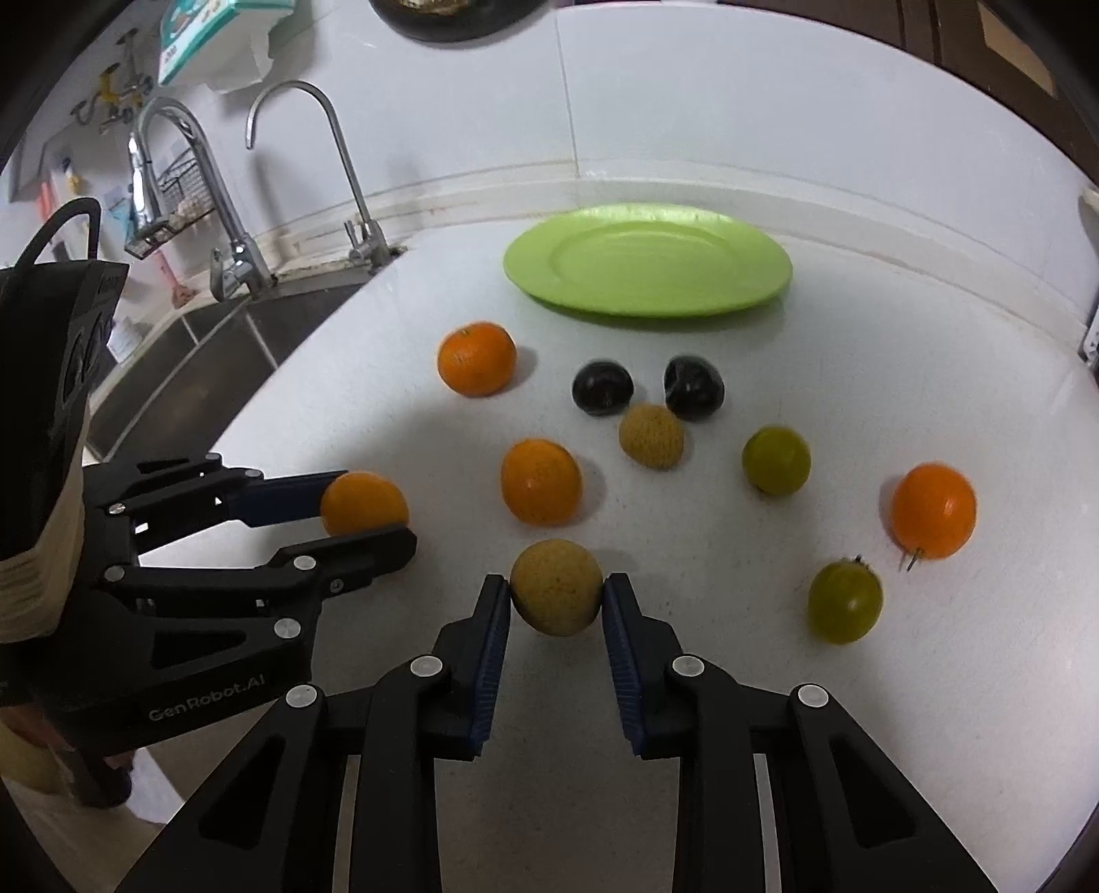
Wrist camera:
Q: Moving the tap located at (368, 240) only sideways to close the gap with the orange located at (540, 472), does it go right or left?
(1) left (2) right
A: (2)
Q: Of the tan speckled fruit located at (555, 575) and the tap, how many sit further right in the photo than the tap: none or one?
(1) none (2) one
A: (2)
Q: In a depth image where larger numbers mean farther from the camera, which would have the smaller value, the tan speckled fruit located at (555, 575) or the tap?
(1) the tan speckled fruit (2) the tap
A: (1)
Q: A rope from the camera is just long enough to reach the tan speckled fruit located at (555, 575). Would it reach the tap too?
(1) no (2) yes
A: (1)
